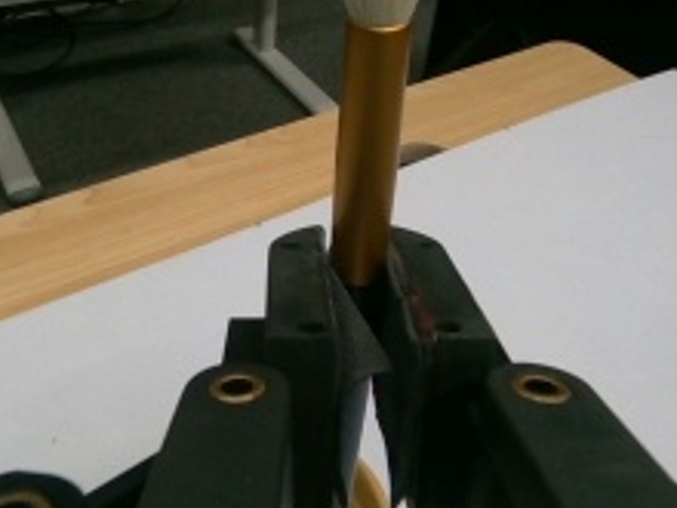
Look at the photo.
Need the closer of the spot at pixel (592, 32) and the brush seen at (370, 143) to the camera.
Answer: The brush seen at (370, 143).
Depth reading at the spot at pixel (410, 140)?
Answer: About 485 millimetres.
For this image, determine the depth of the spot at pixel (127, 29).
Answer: About 1850 millimetres.
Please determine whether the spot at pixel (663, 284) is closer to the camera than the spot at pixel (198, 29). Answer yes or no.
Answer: Yes.
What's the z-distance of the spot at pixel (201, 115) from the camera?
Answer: About 1601 millimetres.
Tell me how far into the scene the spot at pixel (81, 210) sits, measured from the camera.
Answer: About 398 millimetres.
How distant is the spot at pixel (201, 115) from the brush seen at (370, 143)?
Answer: About 1582 millimetres.
